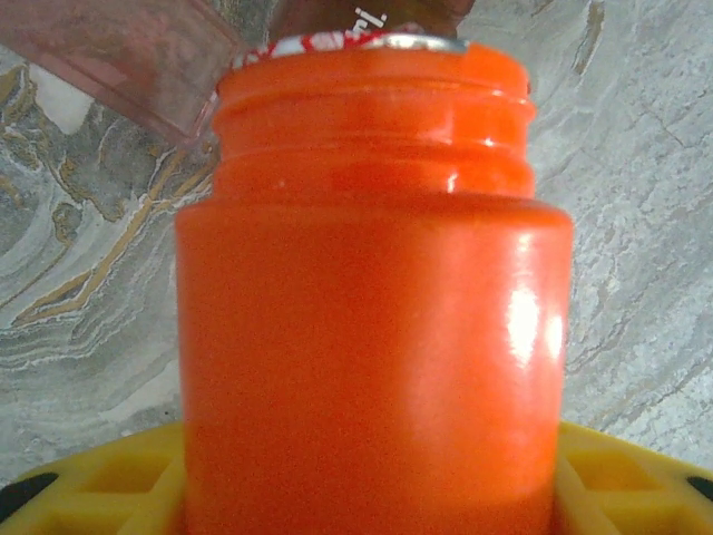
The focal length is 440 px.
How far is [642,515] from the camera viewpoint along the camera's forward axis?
0.183 ft

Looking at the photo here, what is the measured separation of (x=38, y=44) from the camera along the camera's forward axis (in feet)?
0.349

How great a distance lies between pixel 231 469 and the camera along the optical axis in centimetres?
5.6

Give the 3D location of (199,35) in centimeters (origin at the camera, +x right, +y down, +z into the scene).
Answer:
(-4.3, -6.1, 11.4)

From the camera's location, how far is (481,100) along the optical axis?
56 millimetres

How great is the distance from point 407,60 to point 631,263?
124 millimetres

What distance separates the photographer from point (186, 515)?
0.062 metres

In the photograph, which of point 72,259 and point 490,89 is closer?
point 490,89

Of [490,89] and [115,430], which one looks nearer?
[490,89]

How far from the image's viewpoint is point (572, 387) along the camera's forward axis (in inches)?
5.46

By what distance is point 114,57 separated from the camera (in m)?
0.110

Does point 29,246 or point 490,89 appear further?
point 29,246

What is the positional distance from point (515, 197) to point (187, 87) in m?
0.094

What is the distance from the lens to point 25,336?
0.108 meters

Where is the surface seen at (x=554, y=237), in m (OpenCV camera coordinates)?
(0.025, -0.004, 0.056)

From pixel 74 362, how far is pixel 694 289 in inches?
7.51

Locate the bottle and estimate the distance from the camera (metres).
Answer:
[373, 323], 0.050 metres

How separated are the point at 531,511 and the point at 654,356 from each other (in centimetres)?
11.4
